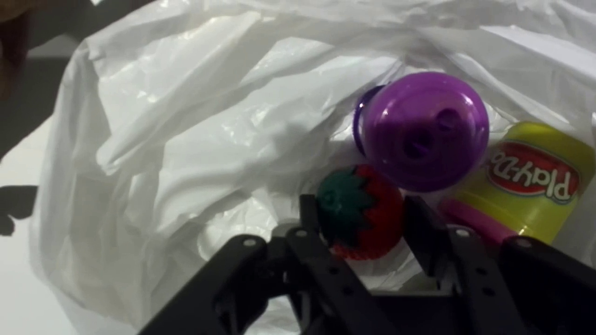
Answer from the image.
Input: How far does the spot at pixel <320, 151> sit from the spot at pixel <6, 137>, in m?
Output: I get 0.18 meters.
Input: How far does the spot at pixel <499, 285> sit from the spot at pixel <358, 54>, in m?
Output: I get 0.11 meters.
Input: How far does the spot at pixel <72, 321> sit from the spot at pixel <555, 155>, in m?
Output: I get 0.28 meters.
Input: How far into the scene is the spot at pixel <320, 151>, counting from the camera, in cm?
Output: Depth: 17 centimeters.
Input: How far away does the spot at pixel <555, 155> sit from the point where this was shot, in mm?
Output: The camera is 152 millimeters from the spot at pixel <555, 155>.
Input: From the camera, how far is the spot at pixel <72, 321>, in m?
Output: 0.21 meters or so.
